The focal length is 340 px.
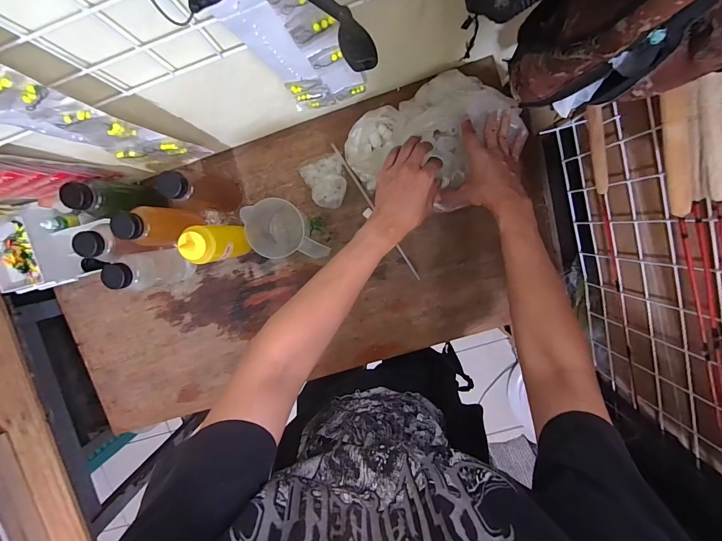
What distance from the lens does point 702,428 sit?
457 millimetres

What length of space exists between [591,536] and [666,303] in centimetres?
37.7

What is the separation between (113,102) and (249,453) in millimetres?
412

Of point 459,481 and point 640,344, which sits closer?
point 459,481

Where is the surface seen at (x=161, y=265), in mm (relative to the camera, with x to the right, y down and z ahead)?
(-385, -10, 662)

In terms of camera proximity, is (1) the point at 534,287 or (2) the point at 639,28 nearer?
(2) the point at 639,28

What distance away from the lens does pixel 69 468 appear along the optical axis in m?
0.717

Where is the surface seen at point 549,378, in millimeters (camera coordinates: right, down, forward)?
(215, 123, 392)

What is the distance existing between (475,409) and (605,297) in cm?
30.8

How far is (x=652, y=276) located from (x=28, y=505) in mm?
1189

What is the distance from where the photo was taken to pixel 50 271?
0.649 meters

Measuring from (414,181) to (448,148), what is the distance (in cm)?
16.4

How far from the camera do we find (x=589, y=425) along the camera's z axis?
1.097 ft

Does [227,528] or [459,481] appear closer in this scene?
[227,528]

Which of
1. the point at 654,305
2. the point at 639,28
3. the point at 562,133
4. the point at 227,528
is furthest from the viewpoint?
the point at 562,133

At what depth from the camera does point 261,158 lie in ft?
2.207

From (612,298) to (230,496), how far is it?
0.638 m

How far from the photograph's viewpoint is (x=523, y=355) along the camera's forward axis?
0.432 m

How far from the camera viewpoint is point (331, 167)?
652 millimetres

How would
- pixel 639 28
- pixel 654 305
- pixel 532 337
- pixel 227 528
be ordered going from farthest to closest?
pixel 654 305 → pixel 532 337 → pixel 227 528 → pixel 639 28

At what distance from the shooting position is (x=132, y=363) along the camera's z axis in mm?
749

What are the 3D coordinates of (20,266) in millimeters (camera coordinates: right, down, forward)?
(-638, -7, 643)

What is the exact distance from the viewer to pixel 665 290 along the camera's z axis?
471 mm
